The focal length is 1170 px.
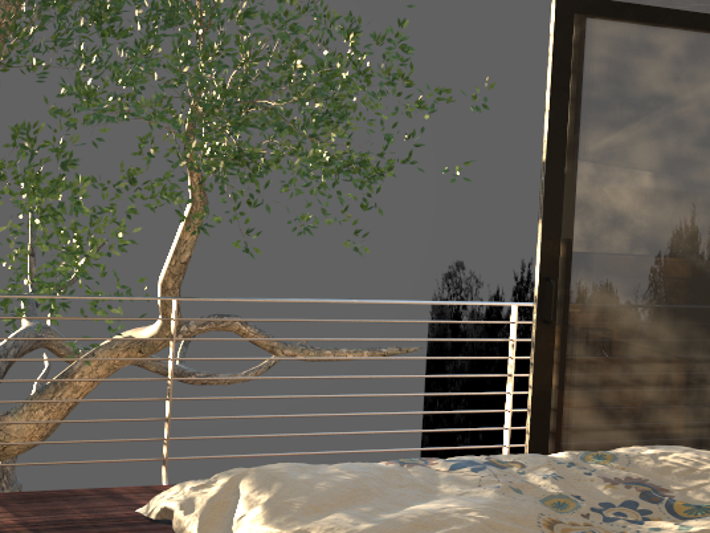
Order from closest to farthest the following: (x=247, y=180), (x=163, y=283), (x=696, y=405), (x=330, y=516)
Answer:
(x=330, y=516), (x=696, y=405), (x=247, y=180), (x=163, y=283)

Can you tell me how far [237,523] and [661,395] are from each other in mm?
2382

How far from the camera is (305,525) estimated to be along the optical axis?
2.59 meters

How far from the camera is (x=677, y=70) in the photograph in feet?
14.9

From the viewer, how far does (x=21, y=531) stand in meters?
4.18

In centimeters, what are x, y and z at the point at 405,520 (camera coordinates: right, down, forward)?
(11, 54, 258)

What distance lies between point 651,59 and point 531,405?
4.56 feet

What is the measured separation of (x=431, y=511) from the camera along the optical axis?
265 centimetres

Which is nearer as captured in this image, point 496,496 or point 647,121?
point 496,496

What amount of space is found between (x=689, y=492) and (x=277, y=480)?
1.09 m

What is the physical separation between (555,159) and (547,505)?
1.76m

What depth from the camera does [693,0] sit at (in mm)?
4532

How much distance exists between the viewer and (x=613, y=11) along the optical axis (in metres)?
4.38

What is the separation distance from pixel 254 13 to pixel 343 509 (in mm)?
5624

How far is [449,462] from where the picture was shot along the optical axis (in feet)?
10.3

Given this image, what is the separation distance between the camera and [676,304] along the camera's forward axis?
463 centimetres

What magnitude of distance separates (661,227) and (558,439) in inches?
35.7

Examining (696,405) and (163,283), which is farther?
(163,283)

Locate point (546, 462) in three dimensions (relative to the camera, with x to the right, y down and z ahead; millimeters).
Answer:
(508, 517, 3208)

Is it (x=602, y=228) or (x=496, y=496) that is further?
(x=602, y=228)

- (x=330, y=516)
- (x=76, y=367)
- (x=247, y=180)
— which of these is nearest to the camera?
(x=330, y=516)

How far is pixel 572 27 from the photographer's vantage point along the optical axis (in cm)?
431

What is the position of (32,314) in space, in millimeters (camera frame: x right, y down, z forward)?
(-3895, 578, 14109)
